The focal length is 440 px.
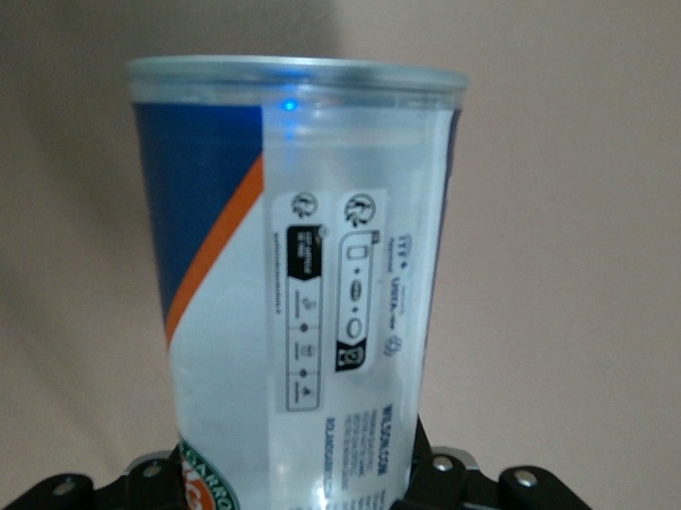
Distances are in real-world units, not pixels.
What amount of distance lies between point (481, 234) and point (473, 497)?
136 millimetres

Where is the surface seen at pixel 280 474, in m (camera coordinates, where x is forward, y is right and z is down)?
(0.100, -0.014, 0.051)

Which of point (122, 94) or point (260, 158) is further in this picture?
point (122, 94)

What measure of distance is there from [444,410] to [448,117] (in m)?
0.166

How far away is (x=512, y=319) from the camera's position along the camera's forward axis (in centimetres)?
22.5

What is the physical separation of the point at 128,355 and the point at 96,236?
6.0 centimetres

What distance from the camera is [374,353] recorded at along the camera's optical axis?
0.098 meters

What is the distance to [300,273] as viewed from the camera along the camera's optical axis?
8.8 centimetres

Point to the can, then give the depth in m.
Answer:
(302, 249), 0.087 m

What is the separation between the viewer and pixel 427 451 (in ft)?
0.394

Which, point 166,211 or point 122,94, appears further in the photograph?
point 122,94

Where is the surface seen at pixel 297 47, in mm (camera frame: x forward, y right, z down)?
(189, -19, -89)

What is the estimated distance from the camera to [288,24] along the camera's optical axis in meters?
0.187

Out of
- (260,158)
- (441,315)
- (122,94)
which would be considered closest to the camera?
(260,158)

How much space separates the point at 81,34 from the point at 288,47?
0.086 m

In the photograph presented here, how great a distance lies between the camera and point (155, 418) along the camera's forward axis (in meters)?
0.218

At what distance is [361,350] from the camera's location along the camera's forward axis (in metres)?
0.097

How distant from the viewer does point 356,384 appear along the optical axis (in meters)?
0.098
